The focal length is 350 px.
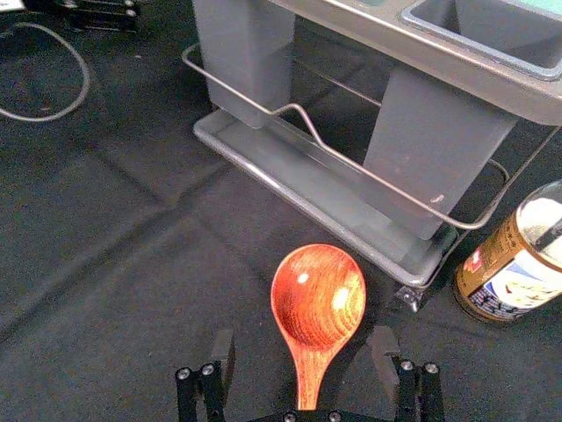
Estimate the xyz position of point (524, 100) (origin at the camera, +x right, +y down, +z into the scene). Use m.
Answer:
(0.088, -0.040, 0.123)

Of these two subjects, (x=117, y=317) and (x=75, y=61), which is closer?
(x=117, y=317)

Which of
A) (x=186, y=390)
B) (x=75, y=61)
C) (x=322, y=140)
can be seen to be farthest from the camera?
(x=75, y=61)

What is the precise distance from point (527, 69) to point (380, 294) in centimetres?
16.8

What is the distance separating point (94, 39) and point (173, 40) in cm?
9.4

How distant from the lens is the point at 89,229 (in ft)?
0.892

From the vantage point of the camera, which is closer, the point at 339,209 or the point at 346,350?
the point at 346,350

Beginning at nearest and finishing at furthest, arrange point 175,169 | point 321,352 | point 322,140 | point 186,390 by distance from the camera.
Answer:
point 186,390
point 321,352
point 175,169
point 322,140

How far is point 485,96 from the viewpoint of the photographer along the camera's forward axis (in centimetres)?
13.2

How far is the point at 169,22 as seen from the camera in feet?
1.413

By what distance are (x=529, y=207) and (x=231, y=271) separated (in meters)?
0.189

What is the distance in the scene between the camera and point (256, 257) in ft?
0.861

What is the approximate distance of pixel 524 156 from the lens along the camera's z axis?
326 millimetres

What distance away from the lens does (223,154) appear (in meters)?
0.300

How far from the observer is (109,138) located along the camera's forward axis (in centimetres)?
32.1

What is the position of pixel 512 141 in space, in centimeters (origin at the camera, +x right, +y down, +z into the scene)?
(22.8, -6.9, 33.7)

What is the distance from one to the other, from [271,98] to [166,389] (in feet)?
0.698

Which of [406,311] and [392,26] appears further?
[406,311]

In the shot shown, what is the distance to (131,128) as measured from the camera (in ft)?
1.078

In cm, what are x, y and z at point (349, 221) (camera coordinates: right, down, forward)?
(5.5, 0.8, 27.3)

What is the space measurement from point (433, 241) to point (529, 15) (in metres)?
0.153

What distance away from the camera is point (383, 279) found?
0.832ft

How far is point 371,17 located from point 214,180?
0.189 meters
